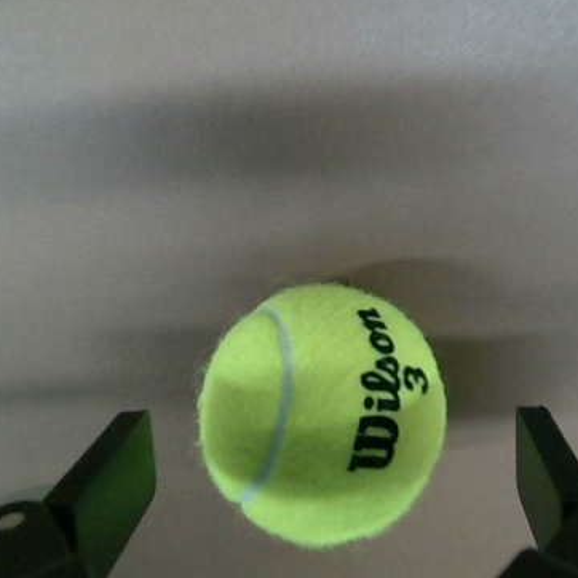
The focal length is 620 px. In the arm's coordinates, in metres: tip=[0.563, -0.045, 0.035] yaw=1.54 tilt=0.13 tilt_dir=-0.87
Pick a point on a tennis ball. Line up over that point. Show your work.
Tennis ball: pixel (324, 401)
Where the gripper would land: (335, 422)
Error right in the picture ≈ 0.001 m
Error up in the picture ≈ 0.015 m
Picture right, in the arm's axes = (cos(yaw), sin(yaw)) = (cos(1.54), sin(1.54)) = (0.031, 1.000)
Picture up, in the arm's axes = (-sin(yaw), cos(yaw)) = (-1.000, 0.031)
Move = error right × picture right + error up × picture up = 0.001 × (0.031, 1.000) + 0.015 × (-1.000, 0.031) = (-0.015, 0.001) m
Target = tip + move = (0.563, -0.045) + (-0.015, 0.001) = (0.548, -0.044) m
Length of the move = √((-0.015)² + 0.001²) = 0.015 m
Lined up before the move (within 0.02 m)? 0.015 < 0.02, so yes
